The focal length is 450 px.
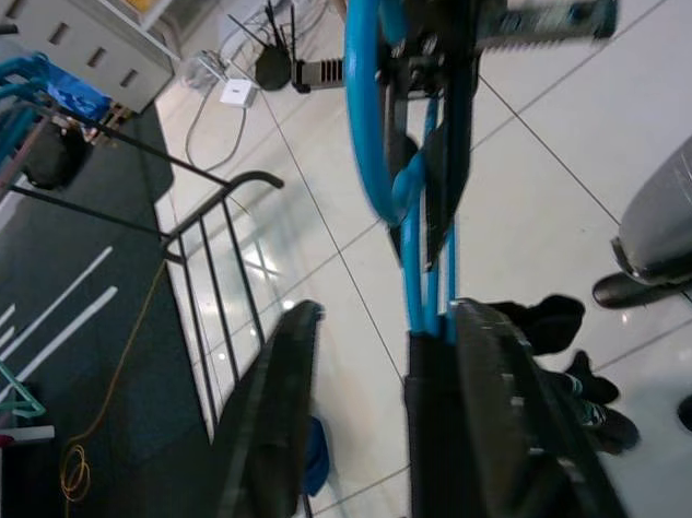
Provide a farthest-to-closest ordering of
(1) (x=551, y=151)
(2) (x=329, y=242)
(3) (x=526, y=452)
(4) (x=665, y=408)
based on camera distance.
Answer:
(2) (x=329, y=242)
(1) (x=551, y=151)
(4) (x=665, y=408)
(3) (x=526, y=452)

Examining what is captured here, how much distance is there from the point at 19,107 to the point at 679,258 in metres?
0.966

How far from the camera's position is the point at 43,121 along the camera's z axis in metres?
0.795

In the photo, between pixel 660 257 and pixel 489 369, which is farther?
pixel 660 257

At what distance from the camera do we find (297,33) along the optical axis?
4.984 ft

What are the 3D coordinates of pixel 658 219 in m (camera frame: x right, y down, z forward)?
(0.286, -0.037, 0.398)

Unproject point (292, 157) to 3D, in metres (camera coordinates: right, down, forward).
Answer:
(-0.163, -0.309, 1.346)

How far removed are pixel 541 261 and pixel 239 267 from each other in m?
0.764

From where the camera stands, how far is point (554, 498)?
0.219ft

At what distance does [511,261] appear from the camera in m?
0.923

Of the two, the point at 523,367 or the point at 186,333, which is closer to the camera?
the point at 523,367

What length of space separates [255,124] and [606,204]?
1.082m

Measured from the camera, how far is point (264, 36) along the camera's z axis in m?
1.600

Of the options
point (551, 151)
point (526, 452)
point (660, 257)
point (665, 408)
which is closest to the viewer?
point (526, 452)

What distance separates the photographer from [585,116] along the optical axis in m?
0.915

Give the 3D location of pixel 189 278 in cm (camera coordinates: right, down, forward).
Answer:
(-48.6, 5.9, 137.7)

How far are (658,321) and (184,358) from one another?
4.037 ft

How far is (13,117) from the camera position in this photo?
743 mm

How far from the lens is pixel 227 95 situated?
1.573m

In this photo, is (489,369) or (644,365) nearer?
(489,369)

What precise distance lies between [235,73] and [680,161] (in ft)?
5.138

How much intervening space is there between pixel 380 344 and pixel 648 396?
1.701 feet

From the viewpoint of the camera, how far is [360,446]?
0.990m
